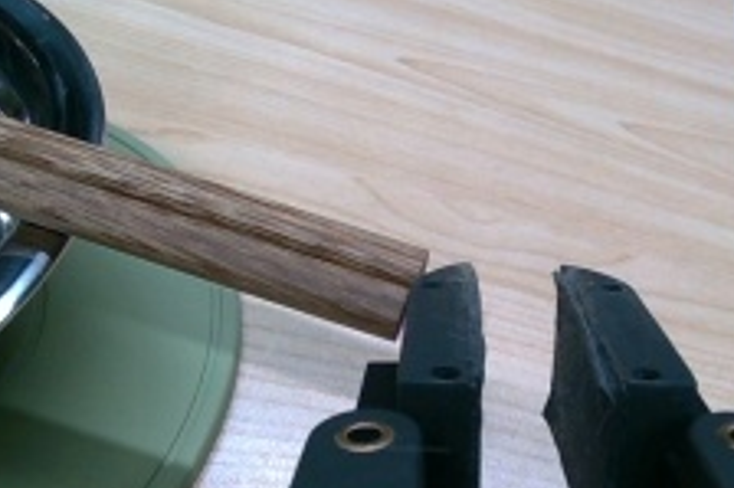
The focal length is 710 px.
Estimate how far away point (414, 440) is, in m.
0.071
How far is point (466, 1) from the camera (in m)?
0.266
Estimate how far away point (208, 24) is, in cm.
22.8
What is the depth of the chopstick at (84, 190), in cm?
10.4
